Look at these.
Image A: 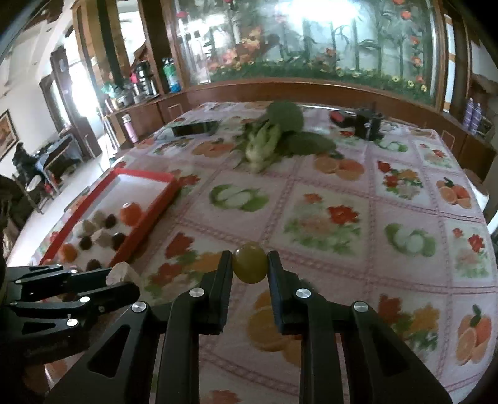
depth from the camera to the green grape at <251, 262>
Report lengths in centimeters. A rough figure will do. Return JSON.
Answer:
{"estimate_cm": 11}
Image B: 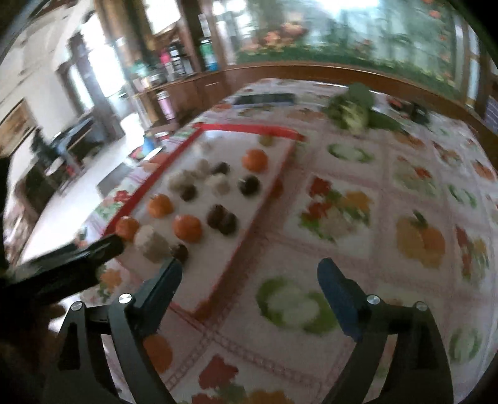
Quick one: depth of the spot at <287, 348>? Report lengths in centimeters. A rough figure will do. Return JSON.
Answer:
{"estimate_cm": 13}
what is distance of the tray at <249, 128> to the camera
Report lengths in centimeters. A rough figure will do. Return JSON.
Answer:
{"estimate_cm": 32}
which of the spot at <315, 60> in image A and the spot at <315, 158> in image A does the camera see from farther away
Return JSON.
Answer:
{"estimate": "spot at <315, 60> in image A"}
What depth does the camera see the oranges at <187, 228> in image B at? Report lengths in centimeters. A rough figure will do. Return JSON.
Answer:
{"estimate_cm": 20}
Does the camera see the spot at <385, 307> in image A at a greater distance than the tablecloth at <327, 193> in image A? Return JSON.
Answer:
{"estimate": false}
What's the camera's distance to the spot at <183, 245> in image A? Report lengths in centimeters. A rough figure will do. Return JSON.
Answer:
{"estimate_cm": 21}
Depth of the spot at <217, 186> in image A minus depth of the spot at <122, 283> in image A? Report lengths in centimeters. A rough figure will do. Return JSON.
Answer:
{"estimate_cm": 16}
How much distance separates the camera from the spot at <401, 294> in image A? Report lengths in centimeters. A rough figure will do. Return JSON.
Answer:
{"estimate_cm": 13}
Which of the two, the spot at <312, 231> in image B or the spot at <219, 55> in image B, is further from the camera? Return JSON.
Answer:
{"estimate": "spot at <219, 55> in image B"}
